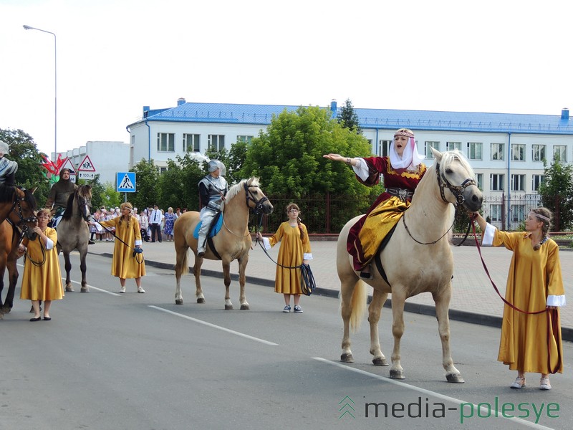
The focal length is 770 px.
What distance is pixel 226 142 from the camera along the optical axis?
76.3 m

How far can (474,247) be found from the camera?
3672cm

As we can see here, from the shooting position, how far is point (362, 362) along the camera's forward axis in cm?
873

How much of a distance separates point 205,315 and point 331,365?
469 centimetres

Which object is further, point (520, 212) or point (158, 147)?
point (158, 147)

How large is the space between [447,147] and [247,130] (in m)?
20.4

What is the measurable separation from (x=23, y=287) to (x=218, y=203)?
403cm

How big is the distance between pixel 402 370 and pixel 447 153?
224 centimetres

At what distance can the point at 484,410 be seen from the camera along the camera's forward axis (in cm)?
648

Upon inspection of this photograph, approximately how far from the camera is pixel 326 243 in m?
39.5

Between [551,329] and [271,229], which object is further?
[271,229]

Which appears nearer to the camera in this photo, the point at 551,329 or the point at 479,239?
the point at 551,329

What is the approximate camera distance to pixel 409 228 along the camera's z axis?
779 cm

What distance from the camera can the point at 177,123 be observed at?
75.6 m

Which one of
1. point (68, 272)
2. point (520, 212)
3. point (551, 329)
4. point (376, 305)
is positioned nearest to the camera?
point (551, 329)

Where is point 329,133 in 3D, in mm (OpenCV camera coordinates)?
(2453, -4602, 43312)

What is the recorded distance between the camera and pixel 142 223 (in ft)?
138

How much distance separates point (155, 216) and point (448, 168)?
35.4 meters

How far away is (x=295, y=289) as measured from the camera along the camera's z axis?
13.5 metres

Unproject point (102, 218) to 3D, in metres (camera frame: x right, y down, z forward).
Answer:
(-10.41, 0.22, 43.38)

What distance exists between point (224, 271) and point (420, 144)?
67584 millimetres

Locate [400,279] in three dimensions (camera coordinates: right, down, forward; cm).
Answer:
(116, 66, 775)

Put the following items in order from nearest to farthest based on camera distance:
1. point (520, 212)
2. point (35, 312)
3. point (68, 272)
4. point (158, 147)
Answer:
point (35, 312) < point (68, 272) < point (520, 212) < point (158, 147)
